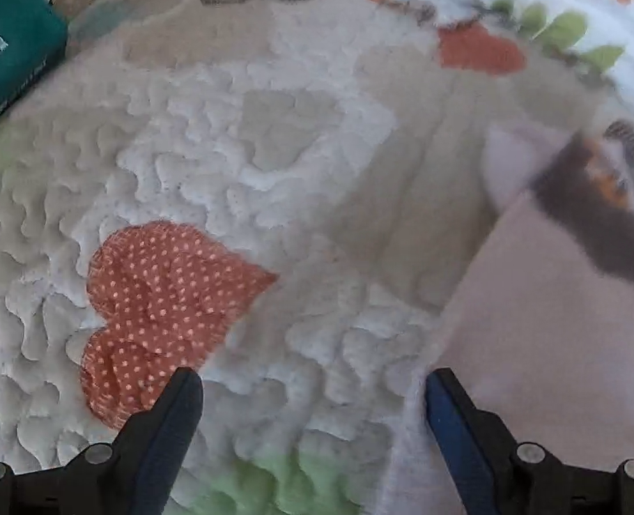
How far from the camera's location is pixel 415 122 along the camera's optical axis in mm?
224

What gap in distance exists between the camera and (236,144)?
20.1 centimetres

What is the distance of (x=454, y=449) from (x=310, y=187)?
136mm

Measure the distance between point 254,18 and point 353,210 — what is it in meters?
0.19

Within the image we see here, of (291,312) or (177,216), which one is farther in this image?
(177,216)

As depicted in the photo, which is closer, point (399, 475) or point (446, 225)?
point (399, 475)

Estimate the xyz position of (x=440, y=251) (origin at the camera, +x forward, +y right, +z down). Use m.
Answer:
(0.185, 0.060, -0.003)

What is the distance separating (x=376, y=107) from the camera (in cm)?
22.4

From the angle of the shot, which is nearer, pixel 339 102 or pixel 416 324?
pixel 416 324

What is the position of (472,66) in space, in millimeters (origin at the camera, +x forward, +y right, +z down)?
(263, 121, -149)

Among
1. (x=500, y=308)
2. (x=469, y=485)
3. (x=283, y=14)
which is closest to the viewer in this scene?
(x=469, y=485)

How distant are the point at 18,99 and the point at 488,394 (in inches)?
13.14

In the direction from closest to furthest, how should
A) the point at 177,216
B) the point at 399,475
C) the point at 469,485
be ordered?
the point at 469,485
the point at 399,475
the point at 177,216

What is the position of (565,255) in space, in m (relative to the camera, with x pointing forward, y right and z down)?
(0.162, 0.120, -0.002)

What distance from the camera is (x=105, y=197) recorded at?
176mm

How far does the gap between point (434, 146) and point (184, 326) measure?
0.17 meters

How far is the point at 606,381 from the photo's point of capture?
5.28 inches

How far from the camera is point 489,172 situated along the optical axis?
0.21 metres

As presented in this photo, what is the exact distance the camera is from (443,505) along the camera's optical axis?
111 mm

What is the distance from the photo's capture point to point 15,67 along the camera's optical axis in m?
0.19

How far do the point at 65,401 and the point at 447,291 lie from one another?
0.17 metres

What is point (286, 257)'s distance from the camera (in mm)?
168

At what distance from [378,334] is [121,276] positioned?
0.375 feet
